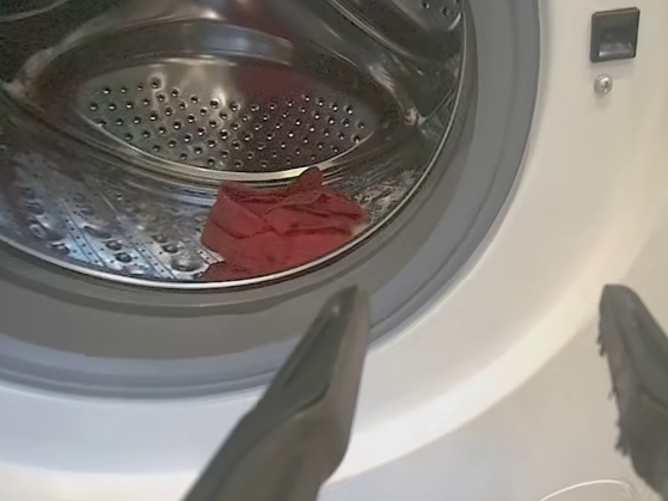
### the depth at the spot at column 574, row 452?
About 408 mm

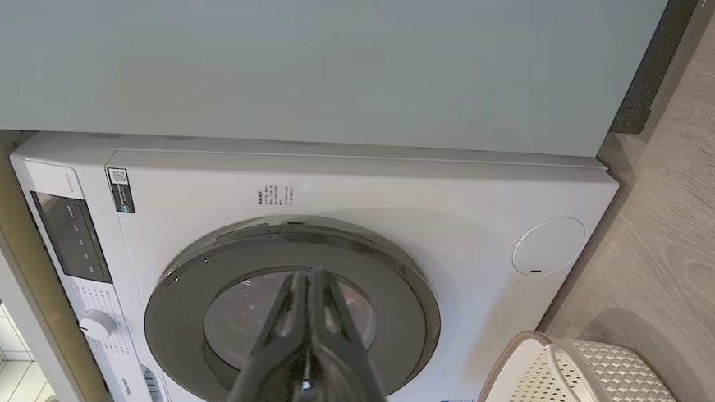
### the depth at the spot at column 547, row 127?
About 566 mm

